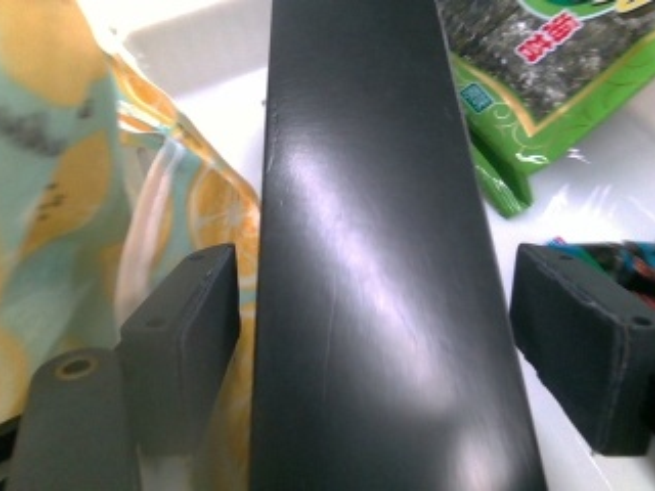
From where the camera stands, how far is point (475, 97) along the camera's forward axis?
0.525 ft

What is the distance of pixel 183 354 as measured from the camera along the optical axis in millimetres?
66

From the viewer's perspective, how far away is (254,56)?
0.197 meters

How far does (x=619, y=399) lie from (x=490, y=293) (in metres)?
0.025

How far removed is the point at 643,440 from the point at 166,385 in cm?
7.3

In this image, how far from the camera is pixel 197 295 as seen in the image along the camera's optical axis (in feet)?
0.251

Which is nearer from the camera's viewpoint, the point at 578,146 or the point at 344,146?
the point at 344,146

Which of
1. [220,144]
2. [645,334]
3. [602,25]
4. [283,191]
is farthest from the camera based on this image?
[220,144]

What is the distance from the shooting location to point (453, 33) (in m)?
0.171

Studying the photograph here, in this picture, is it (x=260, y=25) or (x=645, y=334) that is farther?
(x=260, y=25)

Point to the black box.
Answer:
(379, 266)

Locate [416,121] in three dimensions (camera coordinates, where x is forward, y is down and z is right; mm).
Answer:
(98, -27, 20)

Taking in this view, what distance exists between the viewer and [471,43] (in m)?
0.166

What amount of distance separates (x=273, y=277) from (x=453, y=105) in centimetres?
5.7

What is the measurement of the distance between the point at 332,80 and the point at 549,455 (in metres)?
0.114

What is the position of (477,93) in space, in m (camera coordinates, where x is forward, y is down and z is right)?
(0.160, -0.056, 0.055)

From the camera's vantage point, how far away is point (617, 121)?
0.169 meters

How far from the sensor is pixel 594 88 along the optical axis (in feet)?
0.454
